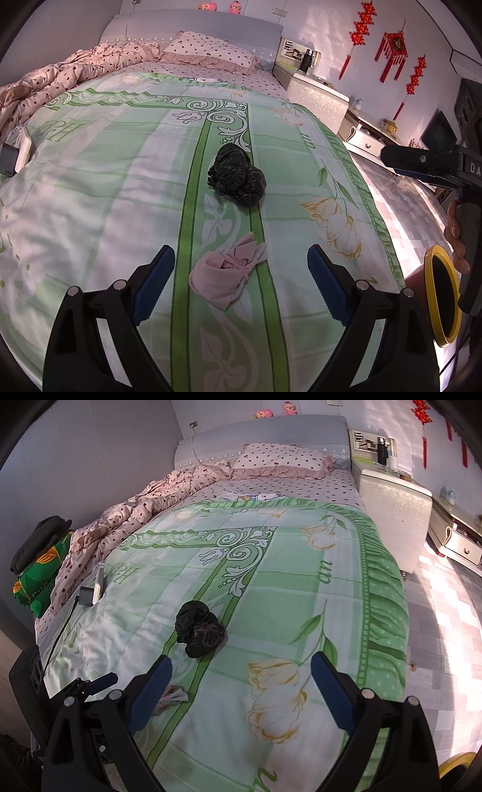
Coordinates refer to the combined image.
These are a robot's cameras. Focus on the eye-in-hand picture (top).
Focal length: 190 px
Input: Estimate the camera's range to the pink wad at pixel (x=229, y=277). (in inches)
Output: It's roughly 5.5 inches from the lens.
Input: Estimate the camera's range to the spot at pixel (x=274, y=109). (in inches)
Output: It's roughly 19.6 inches from the lens.
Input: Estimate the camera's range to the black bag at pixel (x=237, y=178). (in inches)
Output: It's roughly 8.5 inches from the lens.
